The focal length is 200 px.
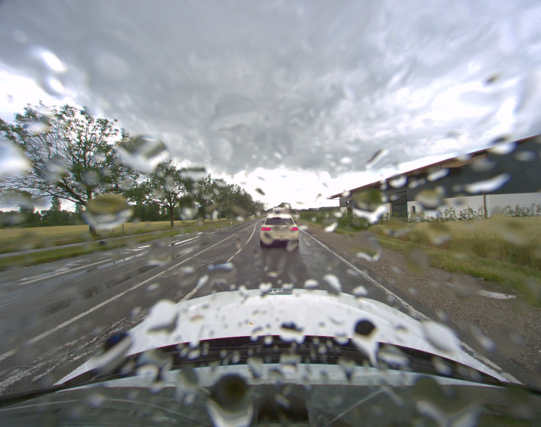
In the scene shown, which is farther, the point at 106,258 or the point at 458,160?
the point at 458,160

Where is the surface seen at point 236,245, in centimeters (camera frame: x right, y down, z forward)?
(-181, 159, 981)

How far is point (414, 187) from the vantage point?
117 feet

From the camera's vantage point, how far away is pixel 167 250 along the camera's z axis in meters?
9.44

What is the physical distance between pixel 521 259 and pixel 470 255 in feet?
3.69

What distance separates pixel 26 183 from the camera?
16819 millimetres

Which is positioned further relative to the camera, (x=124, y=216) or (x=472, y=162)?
(x=472, y=162)

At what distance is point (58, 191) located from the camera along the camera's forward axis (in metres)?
17.9

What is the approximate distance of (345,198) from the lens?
72676 mm

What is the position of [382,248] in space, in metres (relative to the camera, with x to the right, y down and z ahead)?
(4.73, 1.57, 8.86)

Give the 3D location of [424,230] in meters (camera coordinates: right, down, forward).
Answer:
(7.98, 0.94, 10.78)

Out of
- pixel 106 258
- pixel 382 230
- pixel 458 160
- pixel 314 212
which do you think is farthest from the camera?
pixel 314 212

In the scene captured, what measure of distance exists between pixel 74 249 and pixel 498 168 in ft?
129

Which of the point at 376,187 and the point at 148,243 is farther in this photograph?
the point at 376,187

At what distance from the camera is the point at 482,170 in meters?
23.7

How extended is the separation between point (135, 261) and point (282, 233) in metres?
5.61

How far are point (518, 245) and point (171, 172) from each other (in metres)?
36.5

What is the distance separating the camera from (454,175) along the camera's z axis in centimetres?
2746

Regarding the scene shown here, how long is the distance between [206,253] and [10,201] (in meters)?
18.0

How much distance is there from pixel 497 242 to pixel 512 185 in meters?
25.6

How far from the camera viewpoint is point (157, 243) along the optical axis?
42.0 feet

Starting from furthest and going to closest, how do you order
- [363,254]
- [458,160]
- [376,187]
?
[376,187], [458,160], [363,254]

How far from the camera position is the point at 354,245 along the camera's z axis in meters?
9.78
